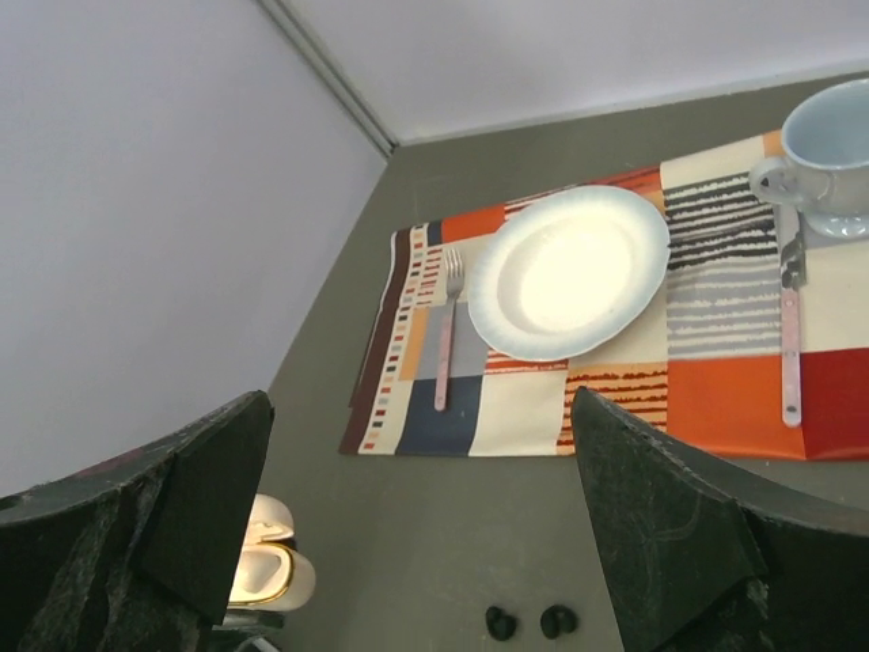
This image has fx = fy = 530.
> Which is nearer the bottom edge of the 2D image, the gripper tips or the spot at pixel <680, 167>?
The gripper tips.
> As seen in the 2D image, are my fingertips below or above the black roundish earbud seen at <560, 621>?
Above.
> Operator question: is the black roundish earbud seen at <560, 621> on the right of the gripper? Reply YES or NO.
YES.
